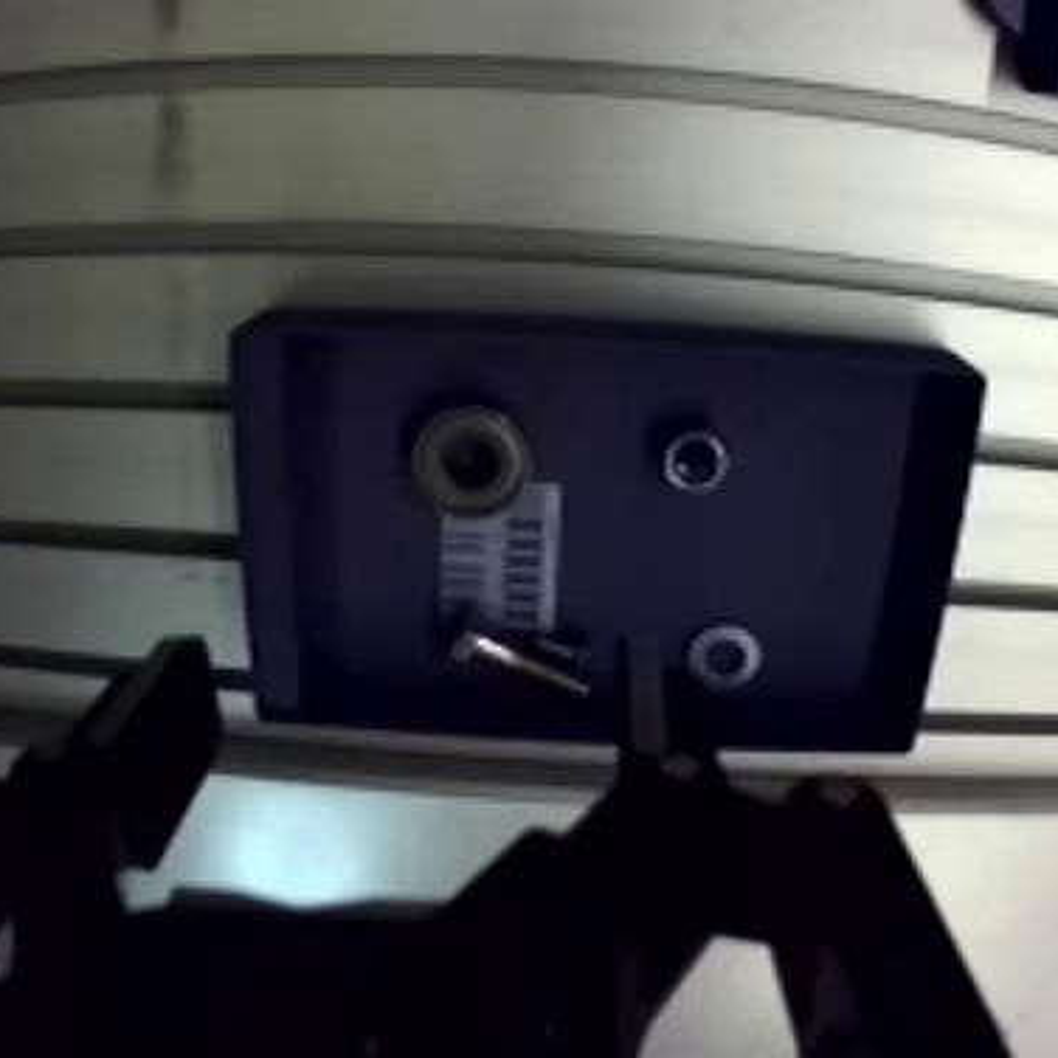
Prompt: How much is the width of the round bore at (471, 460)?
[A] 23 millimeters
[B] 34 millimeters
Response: B

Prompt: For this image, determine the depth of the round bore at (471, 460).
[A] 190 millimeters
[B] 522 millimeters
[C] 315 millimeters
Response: C

